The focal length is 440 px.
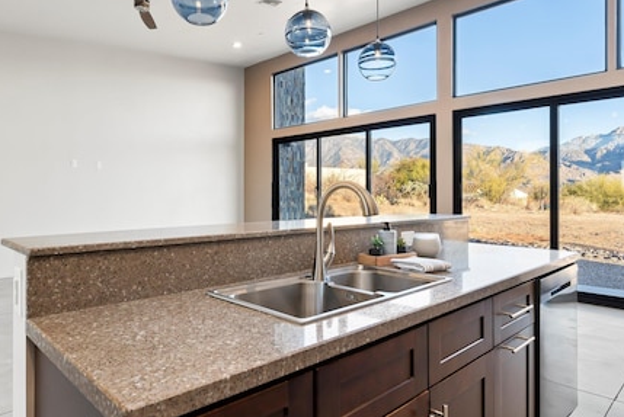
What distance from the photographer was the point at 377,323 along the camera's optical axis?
1.10 meters

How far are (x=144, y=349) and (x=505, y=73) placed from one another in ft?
16.6

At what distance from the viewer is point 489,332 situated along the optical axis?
5.03ft

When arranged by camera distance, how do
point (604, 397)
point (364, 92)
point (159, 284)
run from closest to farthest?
point (159, 284)
point (604, 397)
point (364, 92)

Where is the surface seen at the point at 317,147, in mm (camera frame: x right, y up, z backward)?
(85, 998, -7068)

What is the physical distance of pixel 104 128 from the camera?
650 cm

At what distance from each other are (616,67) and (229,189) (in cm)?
593

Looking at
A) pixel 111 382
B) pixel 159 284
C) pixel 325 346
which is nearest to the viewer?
pixel 111 382

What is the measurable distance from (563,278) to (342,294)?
1.21 m

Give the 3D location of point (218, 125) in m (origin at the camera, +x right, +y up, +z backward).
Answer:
(-1.70, 1.52, -7.84)

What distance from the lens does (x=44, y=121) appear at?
598cm

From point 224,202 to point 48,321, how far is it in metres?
6.92

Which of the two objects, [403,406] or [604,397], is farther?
[604,397]

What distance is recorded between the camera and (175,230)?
5.46 feet

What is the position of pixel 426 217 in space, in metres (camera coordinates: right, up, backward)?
(0.77, -0.06, -2.97)

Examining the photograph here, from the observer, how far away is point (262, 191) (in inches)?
310

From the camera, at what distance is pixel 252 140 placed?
26.3 feet

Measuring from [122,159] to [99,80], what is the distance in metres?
1.23

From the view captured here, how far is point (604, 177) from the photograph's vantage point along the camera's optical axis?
442 cm

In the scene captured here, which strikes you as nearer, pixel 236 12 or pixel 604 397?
pixel 604 397

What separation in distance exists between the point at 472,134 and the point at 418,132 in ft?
2.37

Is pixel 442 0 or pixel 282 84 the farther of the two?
pixel 282 84

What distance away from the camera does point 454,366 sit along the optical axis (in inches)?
53.4
